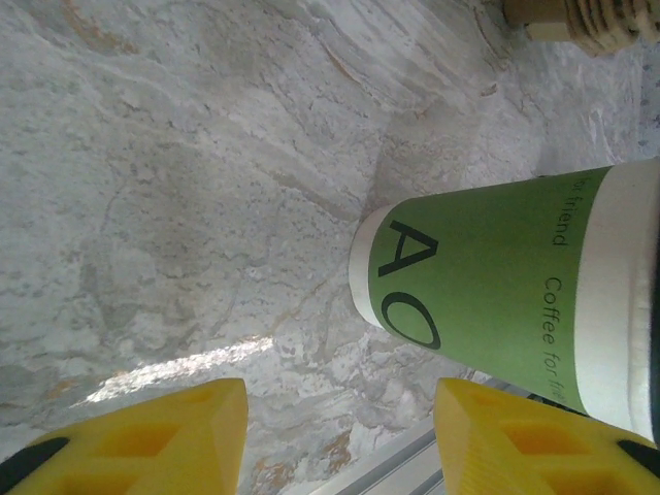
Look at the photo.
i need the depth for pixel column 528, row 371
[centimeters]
11.8
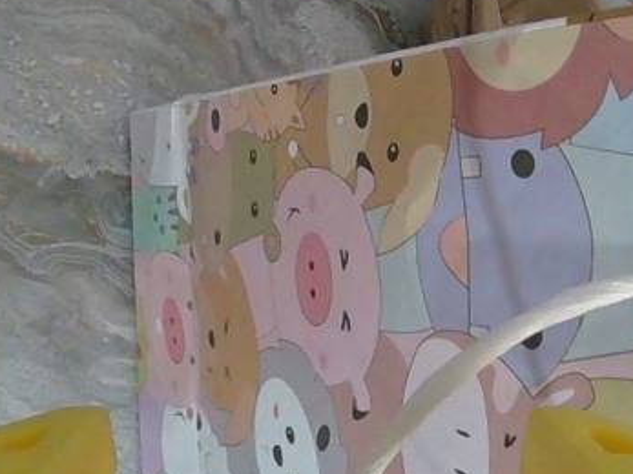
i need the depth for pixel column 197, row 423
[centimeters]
30.1
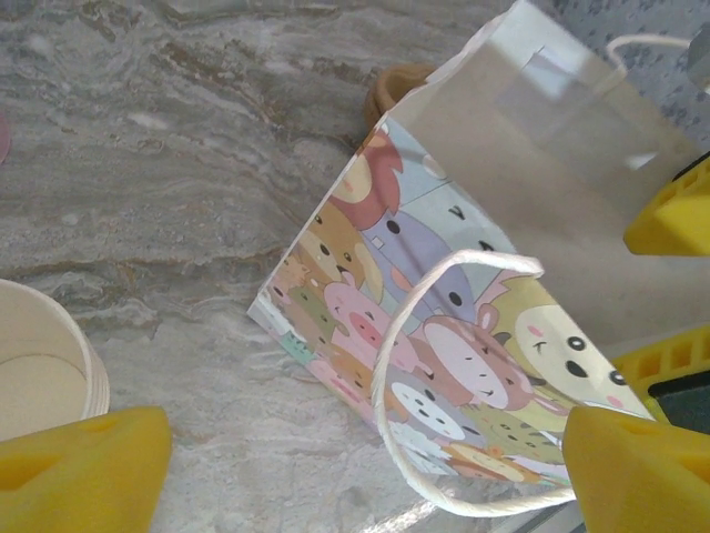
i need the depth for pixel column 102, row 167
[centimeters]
36.8
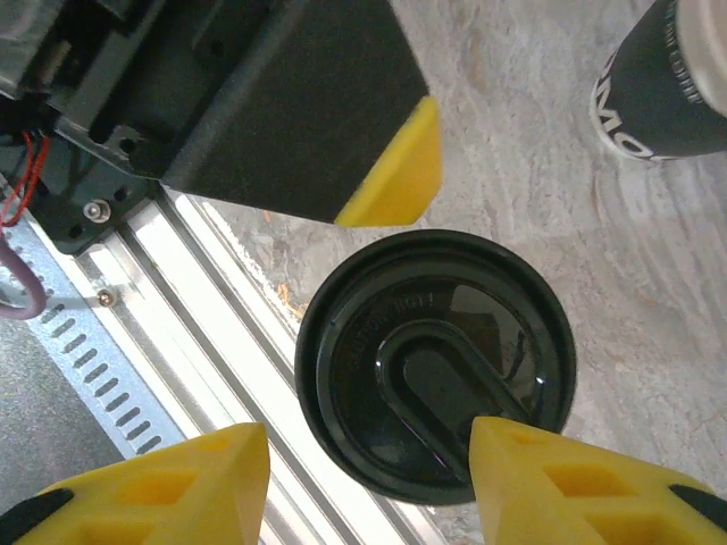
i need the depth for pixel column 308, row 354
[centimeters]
14.3
